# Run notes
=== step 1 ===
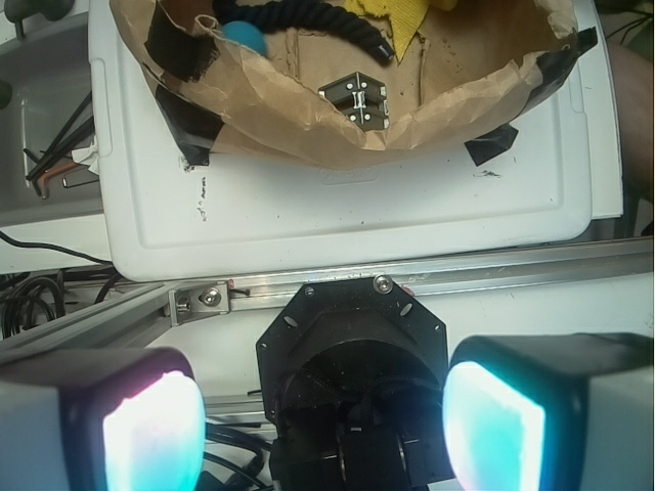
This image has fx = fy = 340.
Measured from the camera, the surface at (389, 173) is 29 cm away.
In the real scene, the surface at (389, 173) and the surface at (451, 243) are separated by 8 cm, point to point.
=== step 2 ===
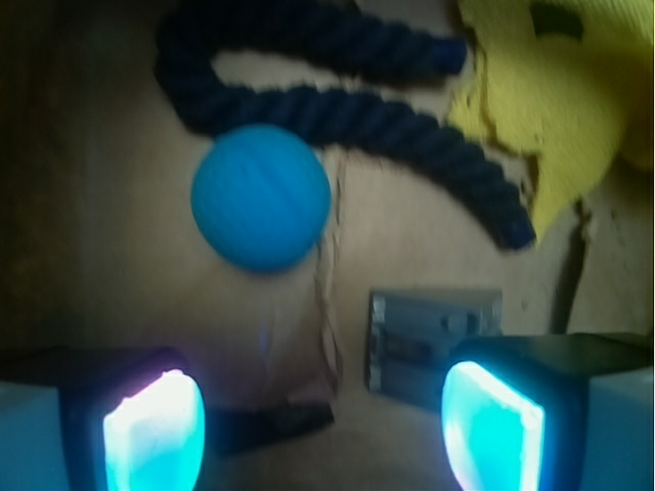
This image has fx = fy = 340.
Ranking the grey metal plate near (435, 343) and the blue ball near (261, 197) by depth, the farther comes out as the grey metal plate.
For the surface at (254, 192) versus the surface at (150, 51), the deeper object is the surface at (150, 51).
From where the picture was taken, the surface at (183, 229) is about 15 cm away.
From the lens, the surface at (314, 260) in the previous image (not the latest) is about 29 cm away.
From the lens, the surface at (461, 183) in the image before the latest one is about 29 cm away.
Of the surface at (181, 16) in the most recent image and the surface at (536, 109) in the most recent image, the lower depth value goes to the surface at (181, 16) in the most recent image.
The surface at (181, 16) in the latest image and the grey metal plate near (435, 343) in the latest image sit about 18 cm from each other.
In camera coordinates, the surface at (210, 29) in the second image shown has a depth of 14 cm.
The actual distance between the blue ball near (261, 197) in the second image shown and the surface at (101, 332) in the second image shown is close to 10 cm.
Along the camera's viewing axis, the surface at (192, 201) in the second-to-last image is 29 cm out.
